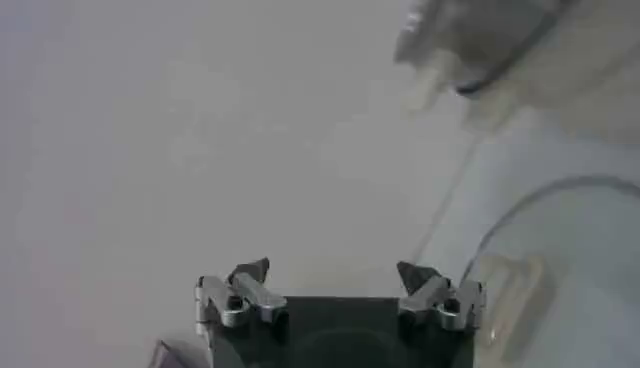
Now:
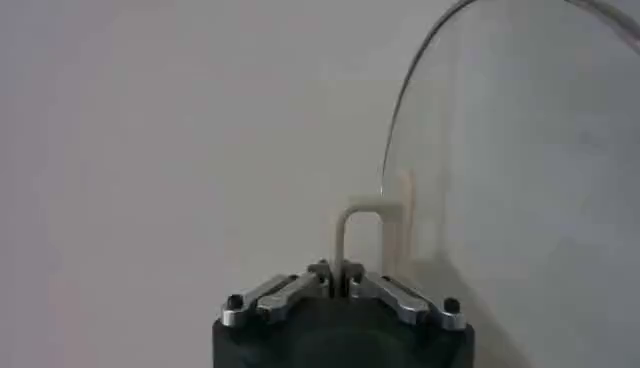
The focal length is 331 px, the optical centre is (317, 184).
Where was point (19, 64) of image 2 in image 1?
[125, 33]
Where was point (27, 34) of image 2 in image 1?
[142, 16]
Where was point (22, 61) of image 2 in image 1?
[128, 32]
